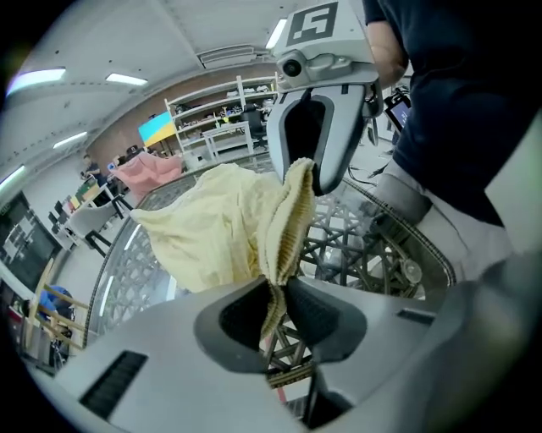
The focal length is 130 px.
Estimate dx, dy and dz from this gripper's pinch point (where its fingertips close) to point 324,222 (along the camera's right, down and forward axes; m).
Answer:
(0.076, -0.041, 0.089)

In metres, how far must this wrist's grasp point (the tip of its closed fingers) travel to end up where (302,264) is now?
0.053

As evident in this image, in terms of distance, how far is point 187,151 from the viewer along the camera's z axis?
118.88 inches

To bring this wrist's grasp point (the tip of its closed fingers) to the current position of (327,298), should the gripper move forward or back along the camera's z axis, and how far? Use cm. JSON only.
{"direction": "back", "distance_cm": 4.8}

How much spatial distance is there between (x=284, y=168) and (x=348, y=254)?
137 mm

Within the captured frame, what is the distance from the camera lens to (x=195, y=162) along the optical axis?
288.7 cm

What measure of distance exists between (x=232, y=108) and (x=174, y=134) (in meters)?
1.908

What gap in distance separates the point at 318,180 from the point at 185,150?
4.354 m

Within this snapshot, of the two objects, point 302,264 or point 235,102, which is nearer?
point 302,264

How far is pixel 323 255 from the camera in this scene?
0.158 metres

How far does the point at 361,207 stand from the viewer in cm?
21.2

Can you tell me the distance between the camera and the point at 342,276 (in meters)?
0.133

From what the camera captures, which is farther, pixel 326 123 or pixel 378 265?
pixel 378 265

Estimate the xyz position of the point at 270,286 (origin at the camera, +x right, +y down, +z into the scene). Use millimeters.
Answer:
(-2, 57, 95)

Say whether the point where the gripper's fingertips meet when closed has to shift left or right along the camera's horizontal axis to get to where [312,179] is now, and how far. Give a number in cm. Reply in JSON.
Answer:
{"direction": "right", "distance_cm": 2.2}

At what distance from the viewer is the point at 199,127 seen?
2865 millimetres

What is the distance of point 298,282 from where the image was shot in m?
0.087

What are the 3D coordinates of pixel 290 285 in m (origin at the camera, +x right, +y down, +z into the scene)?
(0.013, 0.053, 0.089)

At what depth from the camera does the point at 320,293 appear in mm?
67

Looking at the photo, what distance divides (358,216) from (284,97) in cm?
20.7

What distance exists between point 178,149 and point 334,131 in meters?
4.825

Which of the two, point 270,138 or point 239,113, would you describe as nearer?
point 270,138

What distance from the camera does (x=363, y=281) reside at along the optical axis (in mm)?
122

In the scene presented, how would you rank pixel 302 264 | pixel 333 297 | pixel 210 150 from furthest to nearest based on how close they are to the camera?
1. pixel 210 150
2. pixel 302 264
3. pixel 333 297

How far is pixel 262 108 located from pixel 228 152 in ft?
5.081

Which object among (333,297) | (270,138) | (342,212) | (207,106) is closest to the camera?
(333,297)

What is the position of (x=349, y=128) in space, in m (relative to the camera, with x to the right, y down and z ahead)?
(0.054, -0.062, 0.073)
